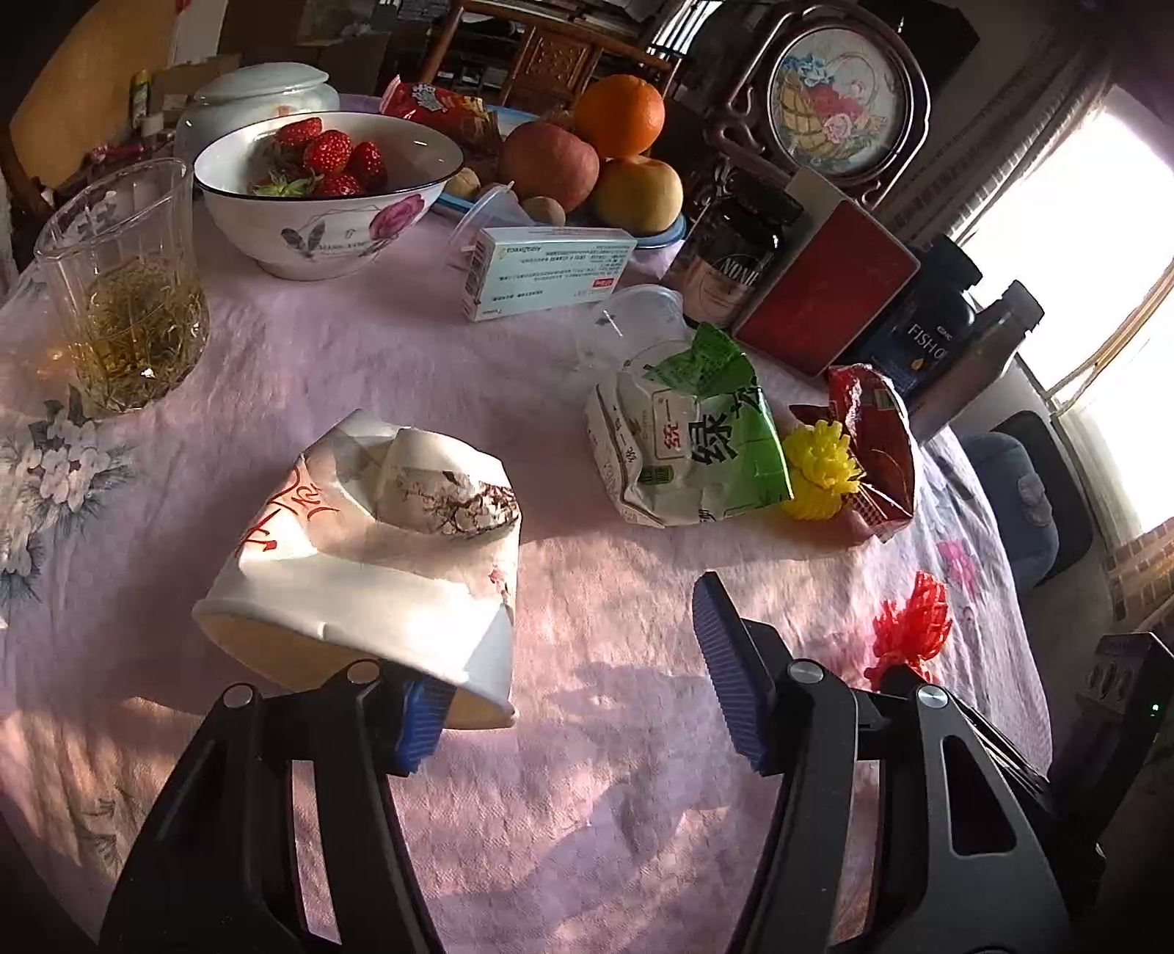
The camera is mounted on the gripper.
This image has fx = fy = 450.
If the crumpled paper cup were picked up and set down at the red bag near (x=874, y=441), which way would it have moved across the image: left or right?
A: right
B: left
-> A: right
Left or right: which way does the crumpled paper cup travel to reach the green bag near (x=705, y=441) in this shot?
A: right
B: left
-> A: right
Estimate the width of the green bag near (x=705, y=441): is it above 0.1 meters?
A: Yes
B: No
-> B: No
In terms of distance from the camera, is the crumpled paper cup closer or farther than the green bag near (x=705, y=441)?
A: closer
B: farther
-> A: closer
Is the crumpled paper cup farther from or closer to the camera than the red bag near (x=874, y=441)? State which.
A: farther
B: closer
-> B: closer
